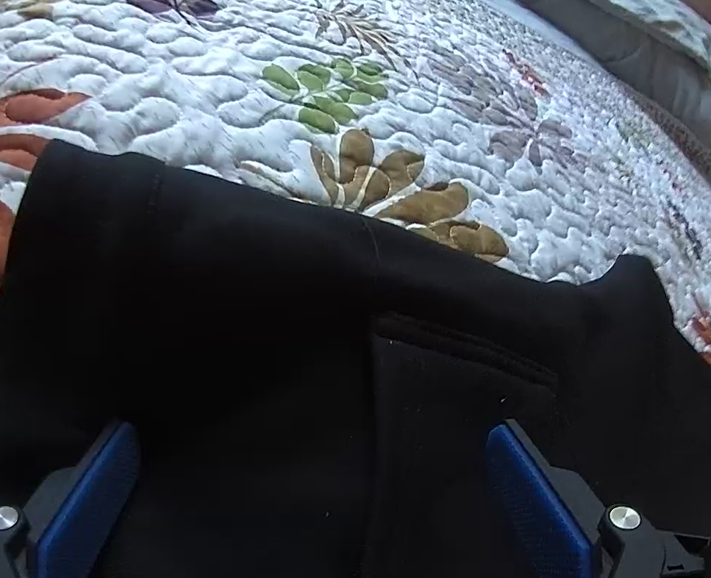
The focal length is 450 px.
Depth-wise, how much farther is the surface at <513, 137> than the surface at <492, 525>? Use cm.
about 18.4cm
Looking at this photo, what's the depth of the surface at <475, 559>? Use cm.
about 11.8cm
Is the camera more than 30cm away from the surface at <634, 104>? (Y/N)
Y
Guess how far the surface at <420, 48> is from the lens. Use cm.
about 32.0cm
